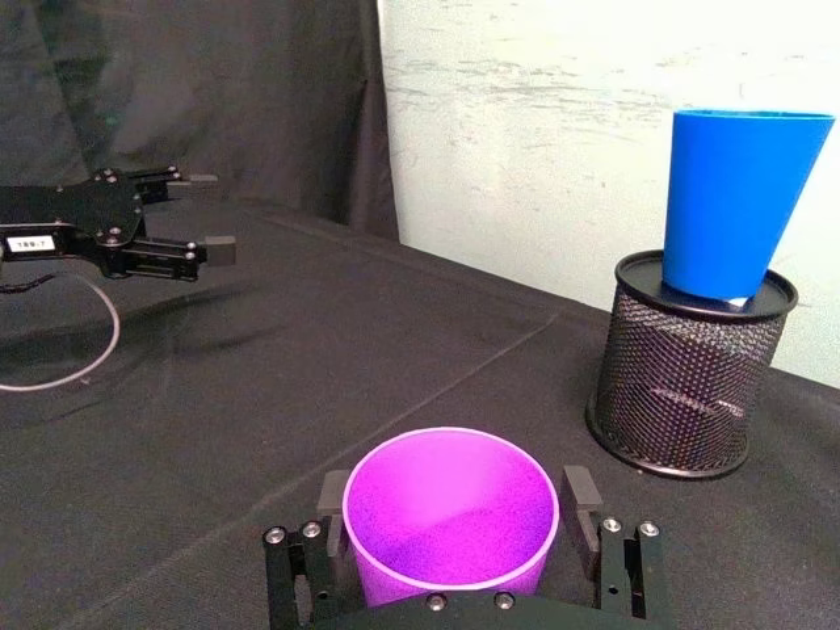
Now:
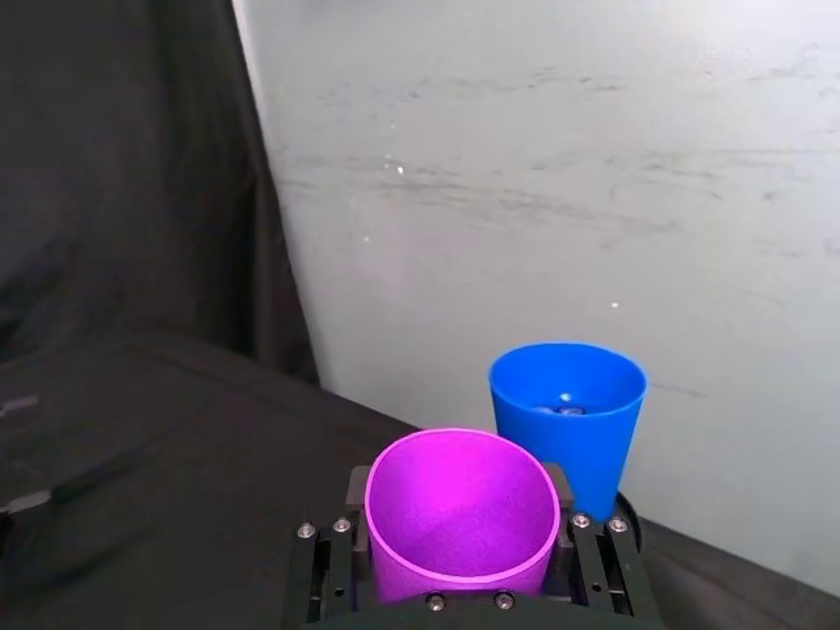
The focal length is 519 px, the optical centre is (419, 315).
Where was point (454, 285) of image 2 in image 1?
[555, 192]
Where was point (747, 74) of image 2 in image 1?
out of view
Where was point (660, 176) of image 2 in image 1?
[801, 66]
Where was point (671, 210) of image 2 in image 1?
[806, 104]
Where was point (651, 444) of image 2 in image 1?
hidden
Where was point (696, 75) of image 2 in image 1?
out of view
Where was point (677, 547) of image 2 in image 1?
[790, 382]
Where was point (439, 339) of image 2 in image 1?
[530, 248]
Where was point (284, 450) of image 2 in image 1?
[399, 289]
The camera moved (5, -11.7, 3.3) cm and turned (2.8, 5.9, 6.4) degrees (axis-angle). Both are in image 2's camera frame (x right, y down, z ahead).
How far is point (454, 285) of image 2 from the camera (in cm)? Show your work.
In image 1: (555, 192)
Lens distortion: small
Without the rotation = (555, 192) rotated by (-2.8, -5.9, -6.4) degrees = (486, 210)
Disparity in y = 210 - 285 = -75 px
Pixels from centre = 210 - 315 = -105 px
Depth = (focal length · move down - pixels from centre · move ahead) / disparity = (519 · (-11.7) - (-105) · 3.3) / (-75) = (-6072.3 - (-346.5)) / (-75) = -5725.8 / (-75) = 76.3 cm
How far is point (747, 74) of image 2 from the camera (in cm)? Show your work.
In image 1: out of view, so can't triangulate
Depth by eye ≈ 44.6 cm
